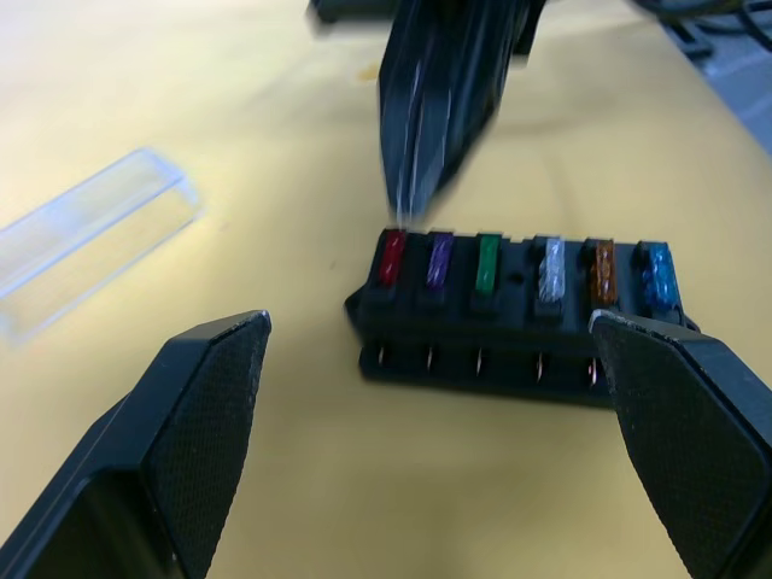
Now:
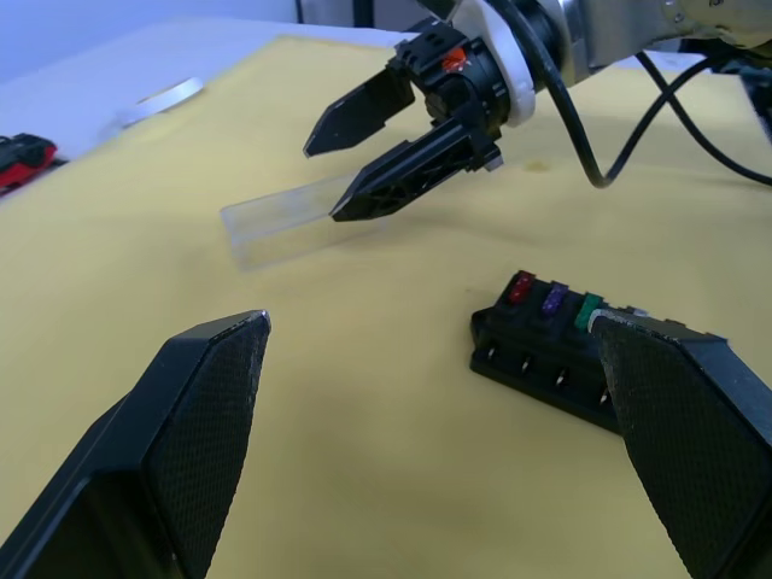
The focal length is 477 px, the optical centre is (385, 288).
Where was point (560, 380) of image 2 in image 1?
[479, 364]
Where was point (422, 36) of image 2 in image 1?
out of view
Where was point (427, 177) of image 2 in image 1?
moved
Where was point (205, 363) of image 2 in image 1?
on the gripper
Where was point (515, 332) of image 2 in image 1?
[403, 322]
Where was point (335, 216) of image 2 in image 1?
moved
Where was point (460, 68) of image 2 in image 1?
out of view
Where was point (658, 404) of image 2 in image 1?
on the gripper
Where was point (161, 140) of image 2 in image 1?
out of view
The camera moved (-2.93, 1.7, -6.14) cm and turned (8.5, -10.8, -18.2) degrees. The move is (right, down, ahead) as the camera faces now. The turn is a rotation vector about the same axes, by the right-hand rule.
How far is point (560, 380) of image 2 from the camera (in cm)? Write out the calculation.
Same point in image 1: (479, 364)
Lens distortion: small
With the camera's turn undone = (479, 364) rotated by (-8.5, 10.8, 18.2) degrees = (538, 488)
Disparity in y = 488 - 380 = 108 px
Pixels from centre = 488 - 288 = 200 px
Depth = (focal length * move down - pixels from centre * move ahead) / disparity = (477 * 1.7 - 200 * (-6.14)) / 108 = (810.9 - (-1228)) / 108 = 2038.9 / 108 = 18.9 cm
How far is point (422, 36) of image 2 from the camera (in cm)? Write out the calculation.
Same point in image 1: out of view, so can't triangulate
Depth ~ 23.6 cm
